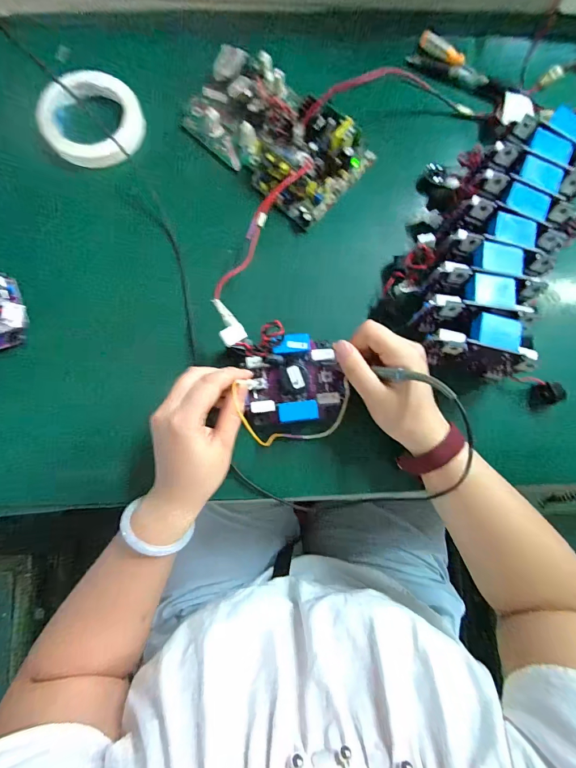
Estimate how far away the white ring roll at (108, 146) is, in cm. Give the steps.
Edge pixels: (35, 117), (145, 118)
Physical size ≈ 11.9 cm
Size in pixels = √((145 − 35)² + (118 − 117)²) = 110 px
Focal length ≈ 360 px
Distance = focal length × physical size / size in pixels = 360 × 11.9 / 110 = 38.9 cm
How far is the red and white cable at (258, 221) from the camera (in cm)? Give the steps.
Edge pixels: (292, 171), (225, 347)
Physical size ≈ 18.2 cm
Size in pixels = √((292 − 225)² + (347 − 171)²) = 188 px
Distance = focal length × physical size / size in pixels = 360 × 18.2 / 188 = 34.9 cm
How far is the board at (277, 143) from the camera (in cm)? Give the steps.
Edge pixels: (218, 49), (364, 174)
Physical size ≈ 20.9 cm
Size in pixels = √((364 − 218)² + (174 − 49)²) = 192 px
Distance = focal length × physical size / size in pixels = 360 × 20.9 / 192 = 39.2 cm
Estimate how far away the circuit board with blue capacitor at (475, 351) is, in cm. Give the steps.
Edge pixels: (427, 335), (537, 360)
Physical size ≈ 10.7 cm
Size in pixels = √((537 − 427)² + (360 − 335)²) = 113 px
Distance = focal length × physical size / size in pixels = 360 × 10.7 / 113 = 34.1 cm
